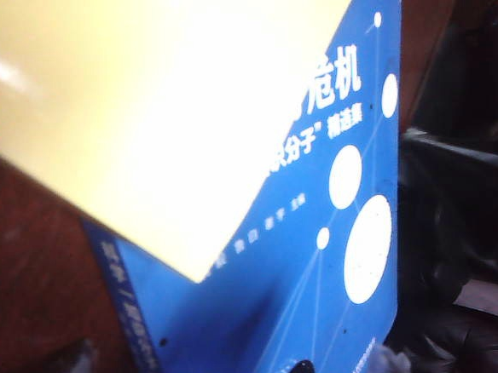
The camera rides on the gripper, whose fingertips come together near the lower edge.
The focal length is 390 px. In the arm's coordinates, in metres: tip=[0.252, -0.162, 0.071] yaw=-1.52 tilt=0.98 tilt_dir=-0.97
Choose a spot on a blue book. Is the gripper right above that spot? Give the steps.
Blue book: pixel (329, 282)
Where the gripper would land: (182, 340)
Error right in the image ≈ 0.081 m
Error up in the image ≈ 0.002 m
Image right, in the arm's axes = (cos(yaw), sin(yaw)) = (cos(-1.52), sin(-1.52)) = (0.051, -0.999)
Image up, in the arm's axes = (-sin(yaw), cos(yaw)) = (0.999, 0.051)
Move = error right × image right + error up × image up = 0.081 × (0.051, -0.999) + 0.002 × (0.999, 0.051) = (0.006, -0.081) m
Goal = tip + move = (0.252, -0.162) + (0.006, -0.081) = (0.258, -0.243) m
Distance to move = √(0.006² + (-0.081)²) = 0.081 m
Lined up (within 0.02 m)? 0.081 ≥ 0.02, so no
